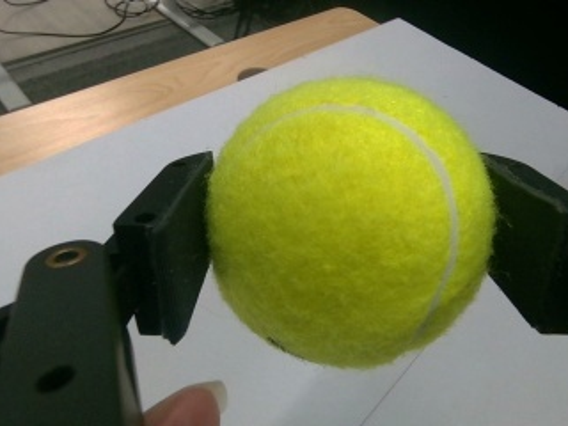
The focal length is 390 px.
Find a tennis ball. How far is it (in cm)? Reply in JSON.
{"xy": [350, 213], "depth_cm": 7.4}
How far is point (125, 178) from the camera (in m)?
0.30
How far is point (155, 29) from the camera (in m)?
1.76
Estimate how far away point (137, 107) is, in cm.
39.0
